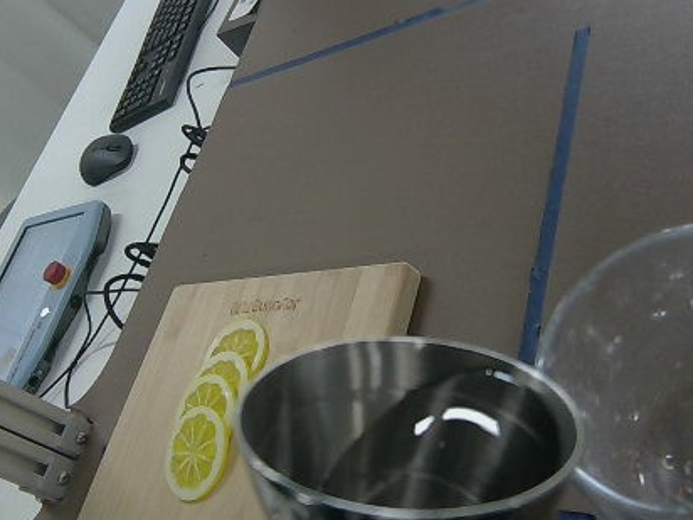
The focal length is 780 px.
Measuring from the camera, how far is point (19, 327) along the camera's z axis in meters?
0.999

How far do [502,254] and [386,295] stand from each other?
0.244ft

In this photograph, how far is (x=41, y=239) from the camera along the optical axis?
1.100 metres

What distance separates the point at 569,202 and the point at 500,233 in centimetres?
4.4

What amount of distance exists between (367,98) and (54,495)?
1.296 ft

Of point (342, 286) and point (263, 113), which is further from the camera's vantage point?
point (263, 113)

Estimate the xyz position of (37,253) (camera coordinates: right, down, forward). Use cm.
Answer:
(-43.1, -0.9, 108.3)

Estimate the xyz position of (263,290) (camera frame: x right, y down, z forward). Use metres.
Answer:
(-0.060, 0.022, 0.560)

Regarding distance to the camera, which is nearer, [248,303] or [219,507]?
[219,507]

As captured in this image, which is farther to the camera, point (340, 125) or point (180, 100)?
point (180, 100)

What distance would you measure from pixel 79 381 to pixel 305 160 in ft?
1.356

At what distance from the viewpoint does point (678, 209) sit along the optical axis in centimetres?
40.4

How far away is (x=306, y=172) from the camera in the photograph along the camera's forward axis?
0.636 meters

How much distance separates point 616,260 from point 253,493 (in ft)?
1.115

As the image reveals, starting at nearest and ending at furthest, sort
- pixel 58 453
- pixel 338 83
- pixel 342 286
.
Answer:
1. pixel 342 286
2. pixel 58 453
3. pixel 338 83

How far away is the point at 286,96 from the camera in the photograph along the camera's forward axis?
2.370ft

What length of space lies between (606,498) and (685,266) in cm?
5.5

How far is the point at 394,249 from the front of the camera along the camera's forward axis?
522 millimetres

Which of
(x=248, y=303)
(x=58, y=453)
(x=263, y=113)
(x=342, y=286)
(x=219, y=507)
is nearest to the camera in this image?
(x=219, y=507)

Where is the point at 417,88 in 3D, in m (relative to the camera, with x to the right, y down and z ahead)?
(0.055, -0.132, 0.600)

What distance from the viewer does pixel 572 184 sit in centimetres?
45.6

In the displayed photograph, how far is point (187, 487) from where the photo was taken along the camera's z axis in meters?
0.497

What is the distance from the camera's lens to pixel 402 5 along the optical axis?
2.222 feet
